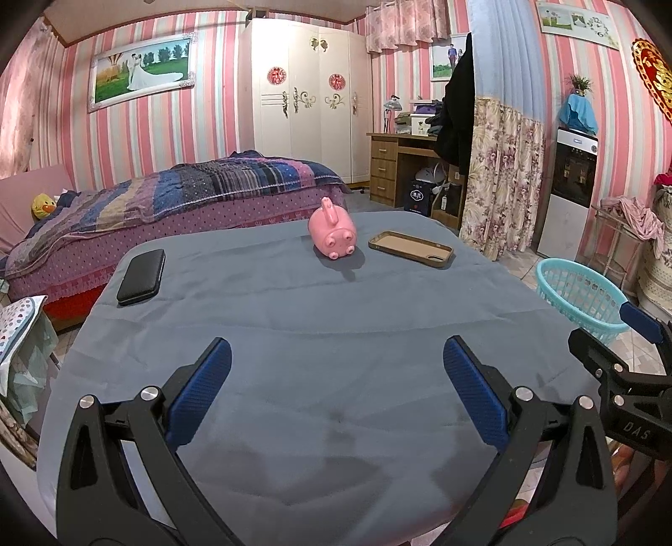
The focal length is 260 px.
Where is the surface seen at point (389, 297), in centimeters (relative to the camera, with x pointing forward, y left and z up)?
(33.7, -7.1, -3.9)

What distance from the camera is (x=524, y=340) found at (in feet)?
0.81

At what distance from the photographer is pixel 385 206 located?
2519mm

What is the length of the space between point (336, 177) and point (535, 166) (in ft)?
4.25

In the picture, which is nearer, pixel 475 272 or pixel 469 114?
pixel 475 272

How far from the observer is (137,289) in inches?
12.78

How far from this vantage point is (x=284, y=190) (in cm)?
126.3

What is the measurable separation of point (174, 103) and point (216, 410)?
3.21 m

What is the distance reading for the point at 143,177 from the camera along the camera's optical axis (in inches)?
73.91

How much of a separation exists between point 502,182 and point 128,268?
1.54m

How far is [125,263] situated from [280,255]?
352 millimetres

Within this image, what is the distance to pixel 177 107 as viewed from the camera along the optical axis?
6.933ft

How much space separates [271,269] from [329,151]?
2.77m

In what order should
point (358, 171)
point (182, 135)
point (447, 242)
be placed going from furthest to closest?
point (358, 171)
point (182, 135)
point (447, 242)

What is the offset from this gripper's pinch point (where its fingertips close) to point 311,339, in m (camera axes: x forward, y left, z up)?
(0.142, 0.026, -0.043)

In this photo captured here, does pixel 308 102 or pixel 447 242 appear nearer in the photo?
pixel 447 242

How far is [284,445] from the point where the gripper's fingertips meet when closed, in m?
0.12

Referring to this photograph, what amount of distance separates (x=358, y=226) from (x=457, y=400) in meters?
0.41

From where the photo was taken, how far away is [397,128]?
2532 millimetres

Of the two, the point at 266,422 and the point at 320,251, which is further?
the point at 320,251

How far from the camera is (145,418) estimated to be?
0.168 feet

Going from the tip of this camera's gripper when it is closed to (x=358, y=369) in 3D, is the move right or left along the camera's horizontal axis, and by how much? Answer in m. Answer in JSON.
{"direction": "right", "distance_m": 0.022}

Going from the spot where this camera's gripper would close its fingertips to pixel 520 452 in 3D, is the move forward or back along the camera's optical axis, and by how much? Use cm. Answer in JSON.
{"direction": "back", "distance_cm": 9.1}

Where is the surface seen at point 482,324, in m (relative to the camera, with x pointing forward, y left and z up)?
(0.281, -0.184, -0.070)

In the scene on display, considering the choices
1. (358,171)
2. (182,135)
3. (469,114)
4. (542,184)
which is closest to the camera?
(469,114)

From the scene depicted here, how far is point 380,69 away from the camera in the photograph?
8.407 ft

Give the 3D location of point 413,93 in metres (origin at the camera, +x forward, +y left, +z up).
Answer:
(2.365, -0.883, 1.970)
